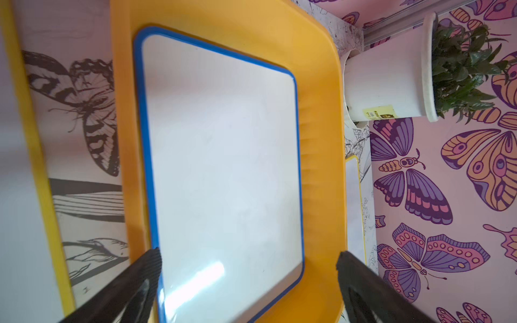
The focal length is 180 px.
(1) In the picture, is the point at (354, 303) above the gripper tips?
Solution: no
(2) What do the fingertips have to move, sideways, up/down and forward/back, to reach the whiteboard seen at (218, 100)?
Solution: 33 millimetres left, 53 millimetres up, 134 millimetres forward
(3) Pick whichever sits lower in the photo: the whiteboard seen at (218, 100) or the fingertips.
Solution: the fingertips
